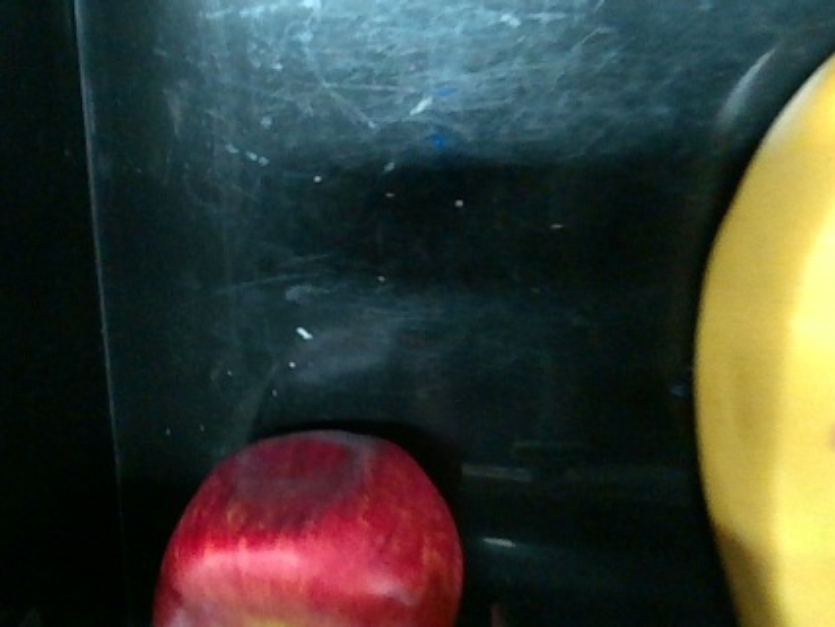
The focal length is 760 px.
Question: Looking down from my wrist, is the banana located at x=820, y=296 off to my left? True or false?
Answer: false

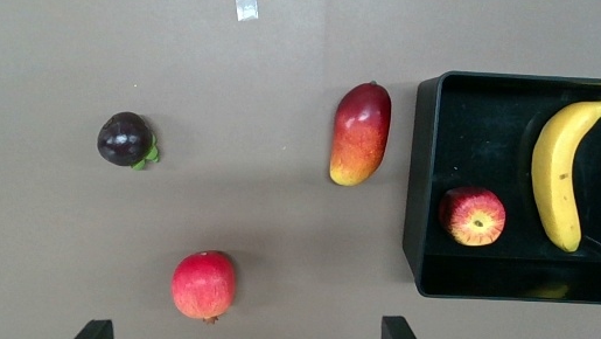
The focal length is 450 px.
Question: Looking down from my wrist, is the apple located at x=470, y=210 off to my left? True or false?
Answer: false

